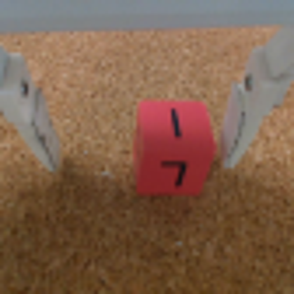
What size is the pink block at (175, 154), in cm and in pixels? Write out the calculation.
Actual span ≈ 4.6 cm
Endpoints: (175, 103), (175, 194)
Apparent span = 194 - 103 = 91 px
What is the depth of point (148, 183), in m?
0.182
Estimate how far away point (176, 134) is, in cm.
17.4
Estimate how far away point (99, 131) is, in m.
0.216
